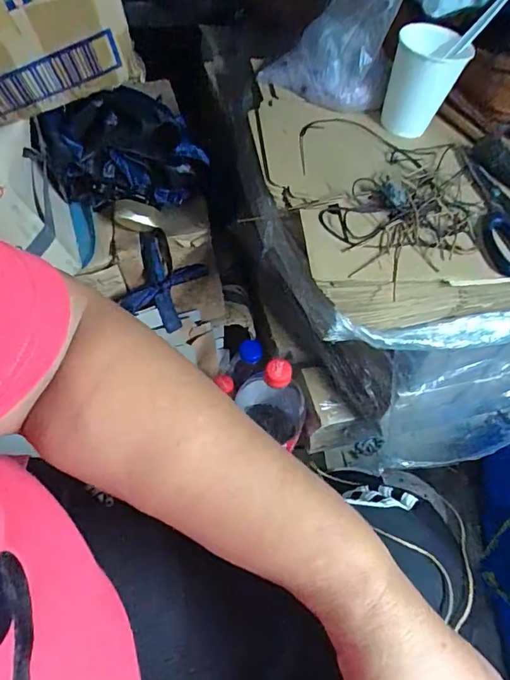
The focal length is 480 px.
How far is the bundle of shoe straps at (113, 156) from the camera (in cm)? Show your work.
Edge pixels: (45, 160), (209, 160)
Physical size ≈ 17.9 cm
Apparent size = 209 - 45 = 164 px
Depth = focal length * physical size / apparent size = 480 * 17.9 / 164 = 52.4 cm
